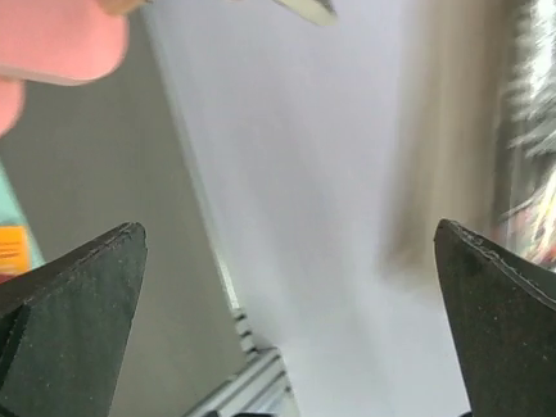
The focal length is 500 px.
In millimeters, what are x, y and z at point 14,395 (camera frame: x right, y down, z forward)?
(-43, 30, 84)

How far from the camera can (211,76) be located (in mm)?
924

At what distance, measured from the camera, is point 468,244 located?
12.2cm

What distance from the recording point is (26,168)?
57.5 cm

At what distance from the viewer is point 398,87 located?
2.579 feet

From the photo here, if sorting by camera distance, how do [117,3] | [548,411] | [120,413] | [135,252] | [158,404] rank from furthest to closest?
[158,404] > [120,413] > [117,3] > [135,252] > [548,411]

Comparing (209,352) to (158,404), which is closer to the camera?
(158,404)

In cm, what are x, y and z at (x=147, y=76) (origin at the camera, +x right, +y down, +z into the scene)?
(-21.9, -22.1, 82.4)

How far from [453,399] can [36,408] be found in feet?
2.755

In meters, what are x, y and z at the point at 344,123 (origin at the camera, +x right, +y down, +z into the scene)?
(0.112, -0.142, 0.830)

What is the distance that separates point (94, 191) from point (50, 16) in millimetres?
289

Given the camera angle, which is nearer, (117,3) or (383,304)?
(117,3)

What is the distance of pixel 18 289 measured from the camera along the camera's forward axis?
9.5 cm

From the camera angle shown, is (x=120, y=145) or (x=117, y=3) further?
(x=120, y=145)

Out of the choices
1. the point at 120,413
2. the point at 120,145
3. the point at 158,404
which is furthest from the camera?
the point at 120,145

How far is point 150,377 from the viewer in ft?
2.168

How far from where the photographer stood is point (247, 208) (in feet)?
3.033

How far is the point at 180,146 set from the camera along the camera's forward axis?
0.852m

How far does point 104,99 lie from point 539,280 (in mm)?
714

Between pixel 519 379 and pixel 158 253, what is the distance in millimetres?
674

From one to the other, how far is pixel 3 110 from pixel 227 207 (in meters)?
0.460

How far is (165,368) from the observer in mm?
685

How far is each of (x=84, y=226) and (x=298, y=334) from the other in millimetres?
449
